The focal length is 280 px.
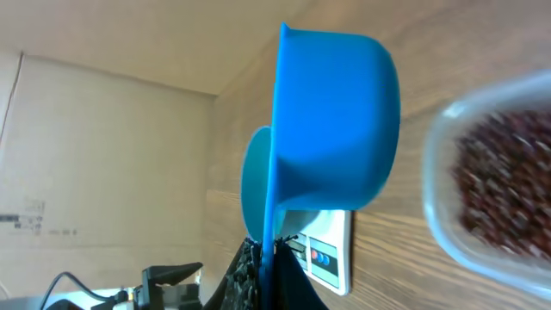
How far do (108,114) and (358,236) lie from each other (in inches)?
35.97

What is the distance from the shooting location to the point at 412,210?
0.953 feet

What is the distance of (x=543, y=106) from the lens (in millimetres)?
169

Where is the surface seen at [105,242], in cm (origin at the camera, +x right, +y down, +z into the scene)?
(-58.6, 31.0, 96.8)

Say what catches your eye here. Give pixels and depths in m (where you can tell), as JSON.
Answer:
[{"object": "clear tub", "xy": [483, 250]}, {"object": "small blue scoop", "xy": [337, 129], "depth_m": 0.091}, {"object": "cardboard wall", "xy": [95, 155], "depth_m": 0.929}]

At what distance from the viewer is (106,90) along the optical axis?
0.93 meters

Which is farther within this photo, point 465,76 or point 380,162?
point 465,76

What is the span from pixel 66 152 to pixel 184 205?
43.3 cm

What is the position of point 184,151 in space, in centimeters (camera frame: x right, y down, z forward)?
(-34.3, -0.7, 108.4)

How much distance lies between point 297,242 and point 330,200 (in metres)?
0.37

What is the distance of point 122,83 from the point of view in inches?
37.32

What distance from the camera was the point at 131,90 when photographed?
96.3 centimetres

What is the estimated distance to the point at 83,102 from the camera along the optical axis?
35.42 inches

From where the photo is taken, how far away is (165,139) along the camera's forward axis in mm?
1039

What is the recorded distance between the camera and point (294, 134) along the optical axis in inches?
3.51

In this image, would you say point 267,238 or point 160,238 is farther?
point 160,238

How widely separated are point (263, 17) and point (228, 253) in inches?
24.75

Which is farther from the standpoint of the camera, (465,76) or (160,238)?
(160,238)
